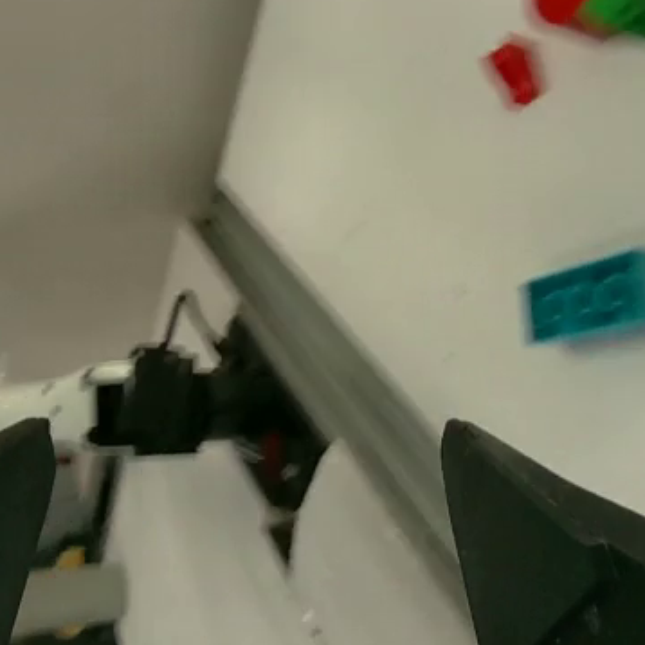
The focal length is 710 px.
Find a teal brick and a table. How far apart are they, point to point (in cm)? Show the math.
Teal brick: pixel (600, 296), depth ≈ 30.8 cm
Table: pixel (548, 168), depth ≈ 36.2 cm
Gap across the image ≈ 6.9 cm
Depth gap = 36.2 - 30.8 = 5.4 cm
Distance = sqrt(gap across the image^2 + depth gap^2) = sqrt(6.9^2 + 5.4^2) = 8.8 cm
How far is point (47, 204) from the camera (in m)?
0.752
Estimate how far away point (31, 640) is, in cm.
199.1
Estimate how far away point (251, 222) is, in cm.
68.2
